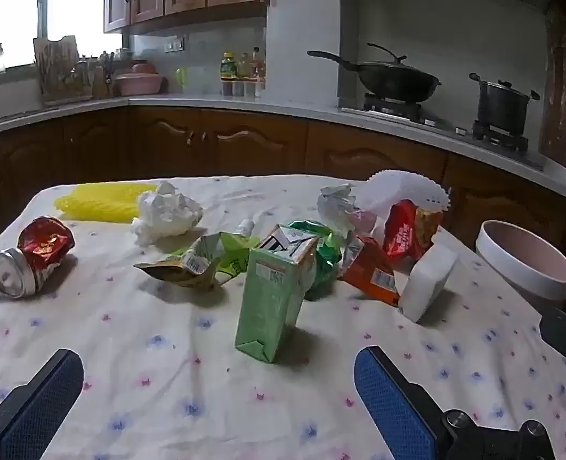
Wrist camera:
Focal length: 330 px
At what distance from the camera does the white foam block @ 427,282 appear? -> 26.7 centimeters.
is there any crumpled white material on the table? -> Yes, near the yellow netting
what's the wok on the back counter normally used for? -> Frying or stir-frying food
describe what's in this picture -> A kitchen table with a patterned white cover holds assorted trash such as a crushed can, a drink carton, wrappers and foam, with wooden cabinets and a stove behind it.
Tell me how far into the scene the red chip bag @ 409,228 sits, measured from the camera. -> 34.5 centimeters.
